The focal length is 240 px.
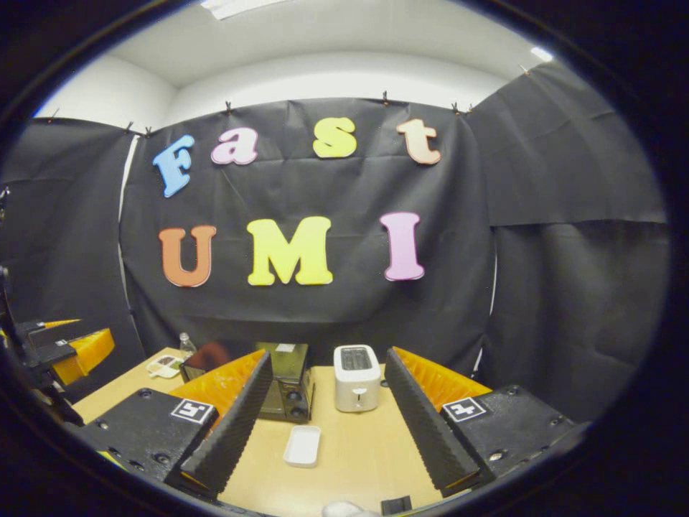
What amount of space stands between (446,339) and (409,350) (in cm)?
19.0

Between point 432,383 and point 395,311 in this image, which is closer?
point 432,383

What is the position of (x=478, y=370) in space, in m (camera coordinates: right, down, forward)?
(0.739, 0.657, 0.932)

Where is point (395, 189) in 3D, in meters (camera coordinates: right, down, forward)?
(0.220, -0.331, 0.918)

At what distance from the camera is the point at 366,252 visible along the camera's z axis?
3.032 feet

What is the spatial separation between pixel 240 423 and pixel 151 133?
1.591 meters

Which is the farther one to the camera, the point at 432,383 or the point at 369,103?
the point at 369,103

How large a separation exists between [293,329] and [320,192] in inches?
25.86

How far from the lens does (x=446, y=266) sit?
0.925 meters

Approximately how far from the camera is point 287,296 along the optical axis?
904mm

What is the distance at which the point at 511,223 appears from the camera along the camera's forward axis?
0.743m

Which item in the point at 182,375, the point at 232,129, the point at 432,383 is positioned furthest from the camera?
the point at 232,129

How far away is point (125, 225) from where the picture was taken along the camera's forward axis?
2.691 ft

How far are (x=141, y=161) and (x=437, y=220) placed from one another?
1584 mm

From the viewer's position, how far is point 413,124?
2.922 feet

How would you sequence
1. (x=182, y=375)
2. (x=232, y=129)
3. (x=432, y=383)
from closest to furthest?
(x=432, y=383), (x=182, y=375), (x=232, y=129)

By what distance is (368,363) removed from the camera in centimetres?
58.3

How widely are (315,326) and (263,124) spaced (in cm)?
106.5

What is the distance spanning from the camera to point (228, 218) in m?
0.874

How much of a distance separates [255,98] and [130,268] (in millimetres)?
1237

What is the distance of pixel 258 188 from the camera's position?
0.872 meters

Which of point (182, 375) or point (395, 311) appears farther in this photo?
point (395, 311)

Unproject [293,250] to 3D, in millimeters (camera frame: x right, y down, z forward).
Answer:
(-203, -35, 910)
